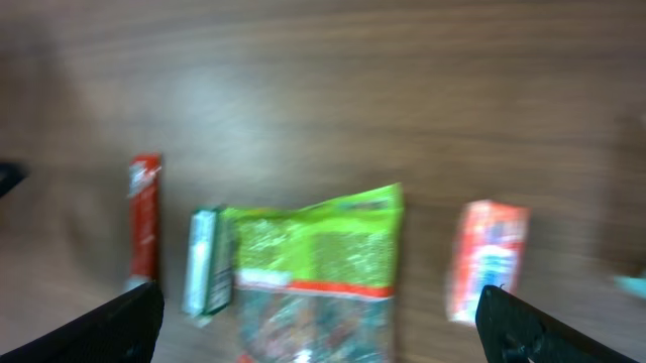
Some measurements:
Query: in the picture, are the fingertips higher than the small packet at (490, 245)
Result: No.
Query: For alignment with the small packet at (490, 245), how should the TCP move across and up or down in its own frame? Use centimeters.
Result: Right 9.9 cm, down 4.2 cm.
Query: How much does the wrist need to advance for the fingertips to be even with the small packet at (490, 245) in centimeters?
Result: 8.6 cm.
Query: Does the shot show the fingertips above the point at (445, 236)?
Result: No.
